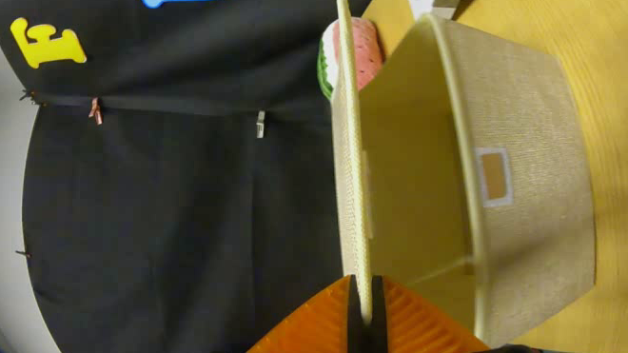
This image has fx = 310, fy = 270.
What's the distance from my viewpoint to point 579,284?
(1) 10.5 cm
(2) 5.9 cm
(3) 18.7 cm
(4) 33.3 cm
(3) 18.7 cm
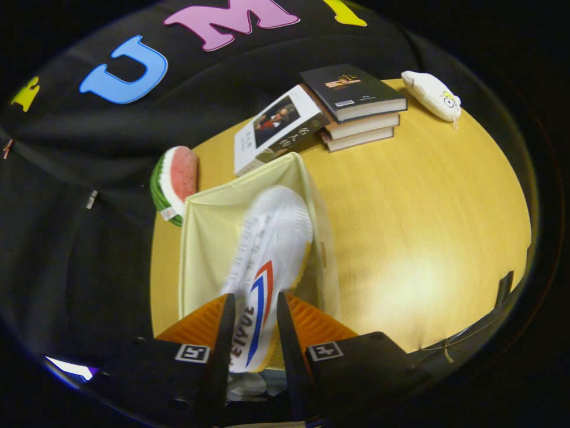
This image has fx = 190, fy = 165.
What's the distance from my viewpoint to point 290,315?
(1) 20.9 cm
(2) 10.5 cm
(2) 10.5 cm
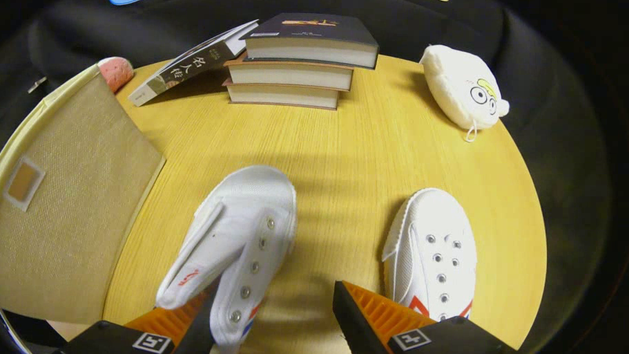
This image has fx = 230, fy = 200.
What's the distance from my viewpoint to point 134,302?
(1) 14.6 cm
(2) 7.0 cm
(1) 14.6 cm
